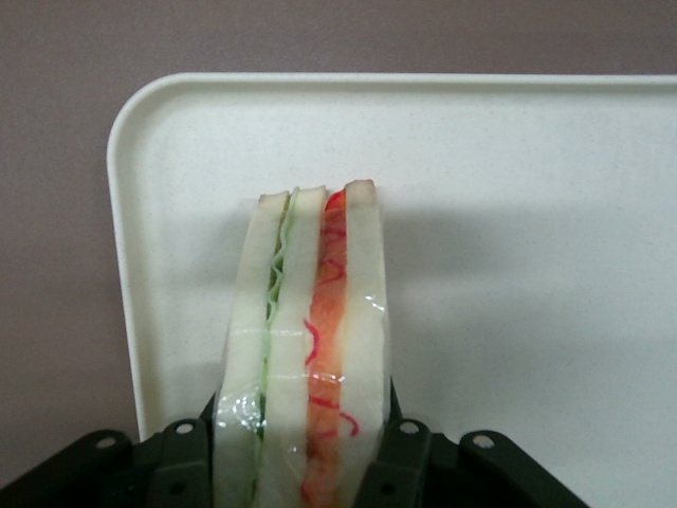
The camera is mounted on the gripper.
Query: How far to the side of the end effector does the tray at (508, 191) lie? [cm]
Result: That's 8.4 centimeters right.
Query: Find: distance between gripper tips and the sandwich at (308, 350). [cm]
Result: About 4.8 centimeters from the sandwich at (308, 350).
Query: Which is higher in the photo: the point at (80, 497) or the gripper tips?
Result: In the photo, the gripper tips appear higher than the point at (80, 497).
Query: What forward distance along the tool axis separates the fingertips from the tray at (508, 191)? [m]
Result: 0.026 meters ahead.
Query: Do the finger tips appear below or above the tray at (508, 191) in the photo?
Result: In the photo, the finger tips are below the tray at (508, 191).
